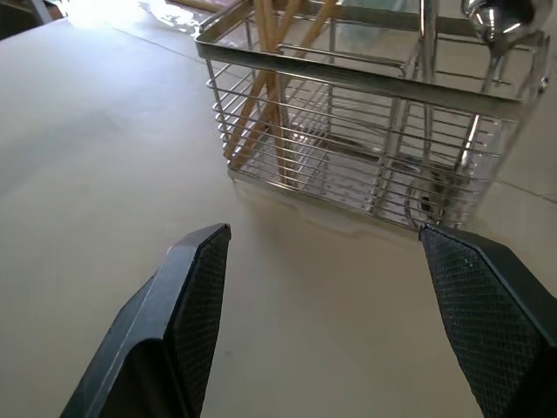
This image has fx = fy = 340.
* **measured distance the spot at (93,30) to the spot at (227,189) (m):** 0.528
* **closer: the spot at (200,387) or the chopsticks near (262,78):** spot at (200,387)
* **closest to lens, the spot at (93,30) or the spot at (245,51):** spot at (245,51)
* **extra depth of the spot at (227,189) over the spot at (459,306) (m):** 0.261
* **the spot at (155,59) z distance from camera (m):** 0.537
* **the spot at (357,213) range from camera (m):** 0.292
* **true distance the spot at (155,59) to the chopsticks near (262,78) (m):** 0.342
